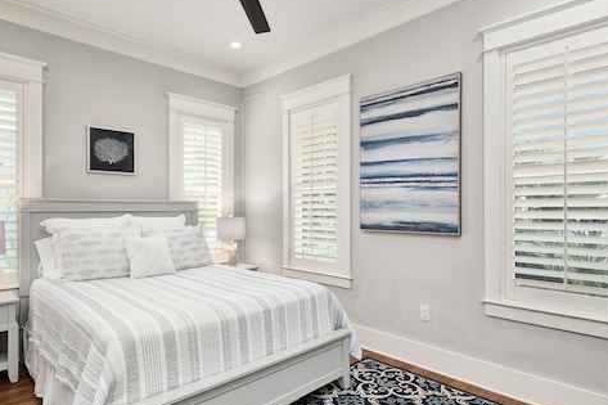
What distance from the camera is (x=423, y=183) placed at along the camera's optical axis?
10.2 ft

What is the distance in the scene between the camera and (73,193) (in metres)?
3.50

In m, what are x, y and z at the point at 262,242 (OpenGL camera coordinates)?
(-0.48, -0.47, -4.56)

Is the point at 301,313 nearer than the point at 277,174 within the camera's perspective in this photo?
Yes

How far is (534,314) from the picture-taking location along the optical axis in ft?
8.25

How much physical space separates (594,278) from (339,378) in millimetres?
1680

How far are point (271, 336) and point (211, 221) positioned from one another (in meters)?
2.49

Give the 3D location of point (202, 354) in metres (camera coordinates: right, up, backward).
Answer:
(-0.51, -0.77, -1.95)

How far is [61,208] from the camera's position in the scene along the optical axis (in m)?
3.28

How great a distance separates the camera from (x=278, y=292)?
248 centimetres

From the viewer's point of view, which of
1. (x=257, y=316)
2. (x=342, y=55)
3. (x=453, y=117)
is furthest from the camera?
(x=342, y=55)

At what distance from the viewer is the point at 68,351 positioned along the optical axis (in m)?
2.02

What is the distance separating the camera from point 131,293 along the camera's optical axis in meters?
2.41

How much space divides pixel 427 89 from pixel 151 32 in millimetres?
2586

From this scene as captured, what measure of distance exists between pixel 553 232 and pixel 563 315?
0.51 metres

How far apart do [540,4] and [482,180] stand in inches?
45.1

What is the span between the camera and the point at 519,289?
2609mm

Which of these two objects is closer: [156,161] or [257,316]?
[257,316]

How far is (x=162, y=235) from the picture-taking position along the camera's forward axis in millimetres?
3310

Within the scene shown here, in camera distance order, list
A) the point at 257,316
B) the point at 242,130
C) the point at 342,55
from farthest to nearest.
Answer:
the point at 242,130
the point at 342,55
the point at 257,316

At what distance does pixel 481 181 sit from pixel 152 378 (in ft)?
7.87

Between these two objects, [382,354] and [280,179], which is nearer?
[382,354]

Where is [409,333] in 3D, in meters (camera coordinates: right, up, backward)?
(0.86, -1.08, -3.20)
